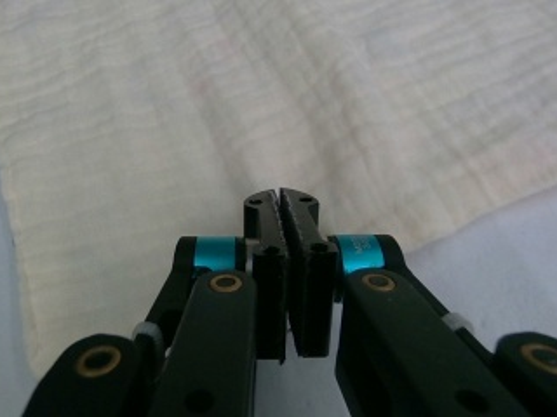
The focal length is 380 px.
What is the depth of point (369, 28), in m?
0.146
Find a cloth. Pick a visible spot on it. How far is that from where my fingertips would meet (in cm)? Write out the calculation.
Where the fingertips would meet: at (267, 230), depth ~ 11.2 cm
Cloth: at (218, 112), depth ~ 13.4 cm
Forward = object depth - fingertip depth = 13.4 - 11.2 = 2.2 cm
Right of the fingertips ~ -1.6 cm
Down from the fingertips ~ -4.1 cm
Total distance = sqrt(forward**2 + right**2 + down**2) = sqrt(2.2**2 + (-1.6)**2 + (-4.1)**2) = 4.9 cm
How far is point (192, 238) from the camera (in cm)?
8.6
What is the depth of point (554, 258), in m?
0.104
